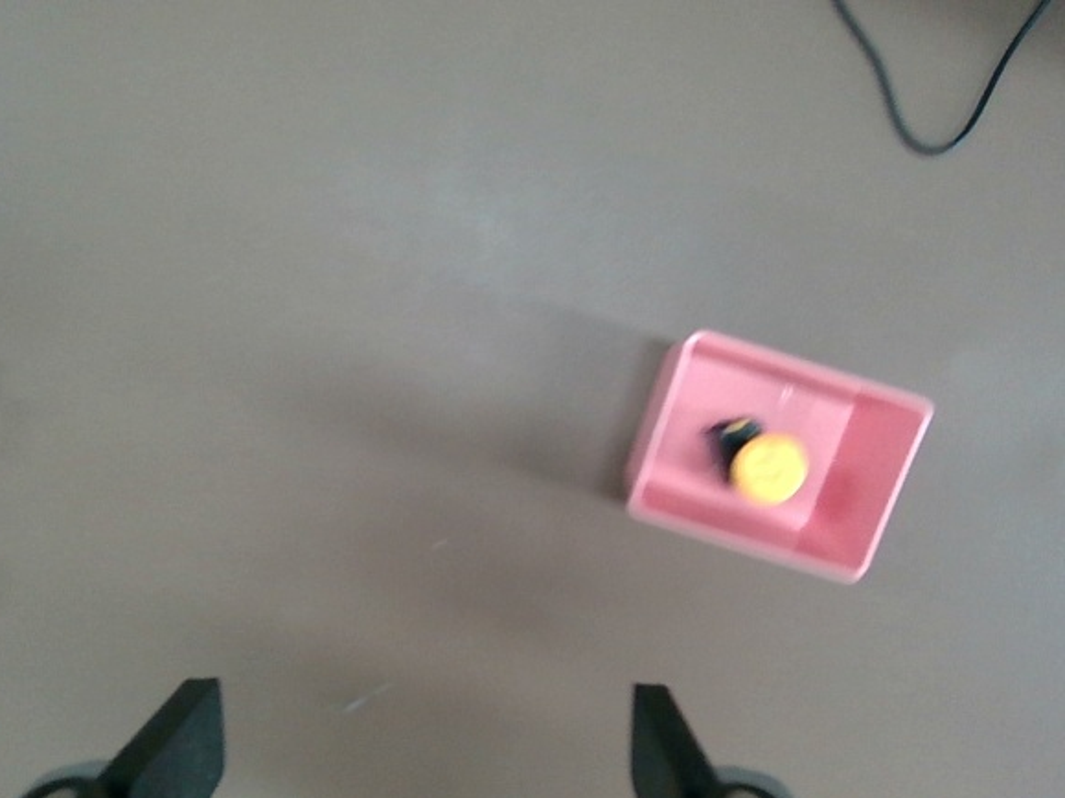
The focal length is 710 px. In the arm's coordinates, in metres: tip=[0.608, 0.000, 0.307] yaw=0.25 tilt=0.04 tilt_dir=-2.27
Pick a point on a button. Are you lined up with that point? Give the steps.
Button: pixel (767, 466)
Where the gripper would land: (474, 469)
Gap right in the image ~ 0.164 m
Gap up in the image ~ 0.014 m
Image right, in the arm's axes = (cos(yaw), sin(yaw)) = (cos(0.25), sin(0.25)) = (0.969, 0.247)
Image up, in the arm's axes = (-sin(yaw), cos(yaw)) = (-0.247, 0.969)
Move = gap right * image right + gap up * image up = 0.164 * (0.969, 0.247) + 0.014 * (-0.247, 0.969) = (0.155, 0.054) m
Target = tip + move = (0.608, 0.000) + (0.155, 0.054) = (0.763, 0.054) m
Distance to move = sqrt(0.155**2 + 0.054**2) = 0.164 m
Lined up (within 0.02 m)? 0.164 >= 0.02, so no
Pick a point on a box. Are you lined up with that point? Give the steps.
Box: pixel (677, 495)
Where the gripper would land: (474, 469)
Gap right in the image ~ 0.133 m
Gap up in the image ~ -0.017 m
Image right, in the arm's axes = (cos(yaw), sin(yaw)) = (cos(0.25), sin(0.25)) = (0.969, 0.247)
Image up, in the arm's axes = (-sin(yaw), cos(yaw)) = (-0.247, 0.969)
Move = gap right * image right + gap up * image up = 0.133 * (0.969, 0.247) + (-0.017) * (-0.247, 0.969) = (0.133, 0.016) m
Target = tip + move = (0.608, 0.000) + (0.133, 0.016) = (0.741, 0.016) m
Distance to move = sqrt(0.133**2 + 0.016**2) = 0.134 m
Lined up (within 0.02 m)? 0.134 >= 0.02, so no
